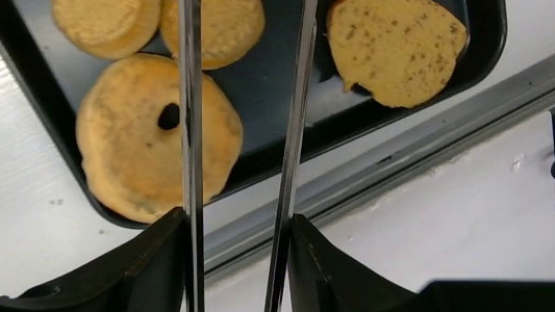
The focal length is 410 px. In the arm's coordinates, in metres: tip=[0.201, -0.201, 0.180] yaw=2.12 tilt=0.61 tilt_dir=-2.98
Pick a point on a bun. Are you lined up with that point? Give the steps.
Bun: at (226, 13)
Spot straight below the gripper: (188, 124)
Error right in the image ~ 0.022 m
Error up in the image ~ 0.077 m
Image right, in the arm's axes = (cos(yaw), sin(yaw)) = (cos(2.12), sin(2.12)) = (-0.522, 0.853)
Image up, in the arm's axes = (-sin(yaw), cos(yaw)) = (-0.853, -0.522)
Move = error right * image right + error up * image up = 0.022 * (-0.522, 0.853) + 0.077 * (-0.853, -0.522) = (-0.077, -0.021) m
Target = tip + move = (0.201, -0.201) + (-0.077, -0.021) = (0.124, -0.222) m
Length of the move = sqrt((-0.077)**2 + (-0.021)**2) = 0.080 m
Lined up (within 0.02 m)? 0.080 >= 0.02, so no
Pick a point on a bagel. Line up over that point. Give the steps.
Bagel: at (134, 141)
Spot straight below the gripper: (188, 124)
Error right in the image ~ -0.038 m
Error up in the image ~ 0.000 m
Image right, in the arm's axes = (cos(yaw), sin(yaw)) = (cos(2.12), sin(2.12)) = (-0.522, 0.853)
Image up, in the arm's axes = (-sin(yaw), cos(yaw)) = (-0.853, -0.522)
Move = error right * image right + error up * image up = -0.038 * (-0.522, 0.853) + 0.000 * (-0.853, -0.522) = (0.020, -0.032) m
Target = tip + move = (0.201, -0.201) + (0.020, -0.032) = (0.221, -0.233) m
Length of the move = sqrt(0.020**2 + (-0.032)**2) = 0.038 m
Lined up already (within 0.02 m)? 0.038 >= 0.02, so no
